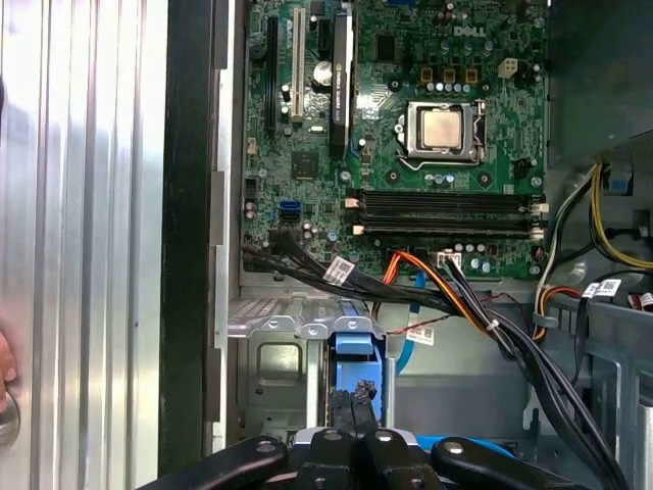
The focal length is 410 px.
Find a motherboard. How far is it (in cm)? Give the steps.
Position in the image: (395, 125)
Endpoints: (246, 139), (545, 139)
Size in the image = 545 − 246 = 299 px
True size ≈ 24.3 cm
Depth = focal length × true size ÷ size in the image = 410 × 24.3 ÷ 299 = 33.3 cm
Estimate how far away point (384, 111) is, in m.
0.326
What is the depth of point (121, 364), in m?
0.339
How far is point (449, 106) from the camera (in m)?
0.323
